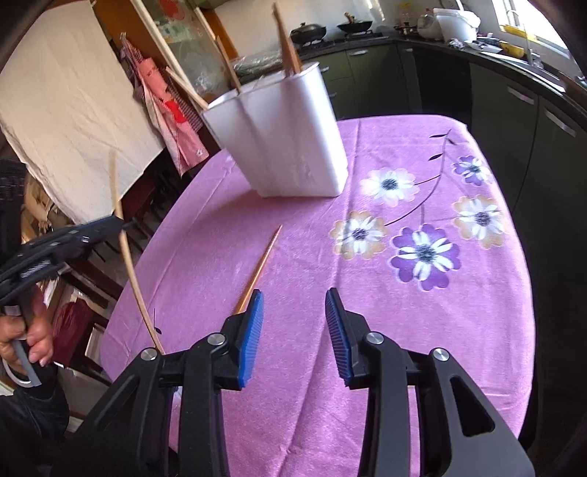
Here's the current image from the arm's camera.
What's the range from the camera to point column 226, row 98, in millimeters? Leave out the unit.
253
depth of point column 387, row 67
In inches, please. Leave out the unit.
46.1
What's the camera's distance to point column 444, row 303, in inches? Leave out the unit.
6.0
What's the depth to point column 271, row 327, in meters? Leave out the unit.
0.204
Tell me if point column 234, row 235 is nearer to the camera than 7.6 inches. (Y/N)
N
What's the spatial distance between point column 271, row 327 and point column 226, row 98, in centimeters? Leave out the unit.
28.9
